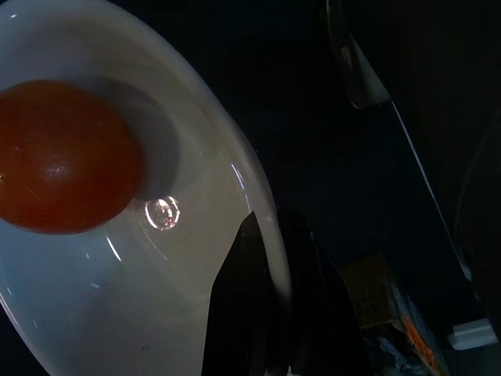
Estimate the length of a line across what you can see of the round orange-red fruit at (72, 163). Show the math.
Actual size ~ 5.3 cm
Endpoints: (72, 85), (72, 233)
Size in pixels = 233 - 85 = 148 px
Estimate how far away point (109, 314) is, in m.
0.157
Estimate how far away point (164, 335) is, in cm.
14.7
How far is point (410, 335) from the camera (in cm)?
35.3
